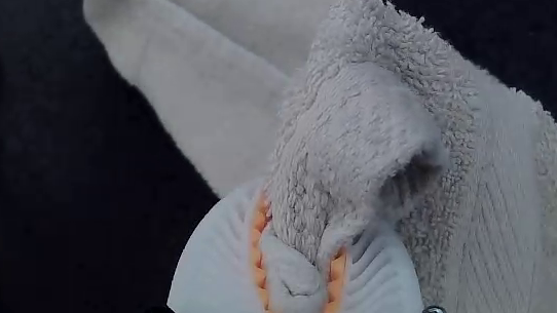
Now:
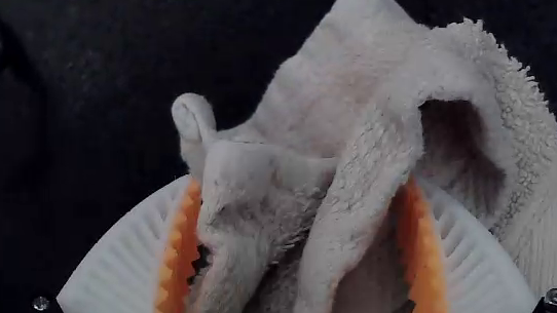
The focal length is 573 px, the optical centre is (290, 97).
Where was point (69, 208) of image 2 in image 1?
[25, 115]
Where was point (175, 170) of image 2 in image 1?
[91, 60]
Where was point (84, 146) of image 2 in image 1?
[32, 74]
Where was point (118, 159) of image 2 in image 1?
[55, 70]
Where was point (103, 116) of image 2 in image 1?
[42, 51]
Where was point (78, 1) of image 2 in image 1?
out of view
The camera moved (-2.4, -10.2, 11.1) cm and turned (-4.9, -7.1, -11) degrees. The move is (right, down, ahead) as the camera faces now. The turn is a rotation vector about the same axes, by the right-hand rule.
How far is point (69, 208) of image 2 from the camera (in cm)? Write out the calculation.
Same point in image 1: (25, 115)
Lens distortion: too large to triangulate
Estimated depth ≈ 25.1 cm
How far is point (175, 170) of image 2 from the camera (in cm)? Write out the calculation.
Same point in image 1: (91, 60)
Lens distortion: too large to triangulate
Estimated depth ≈ 23.2 cm
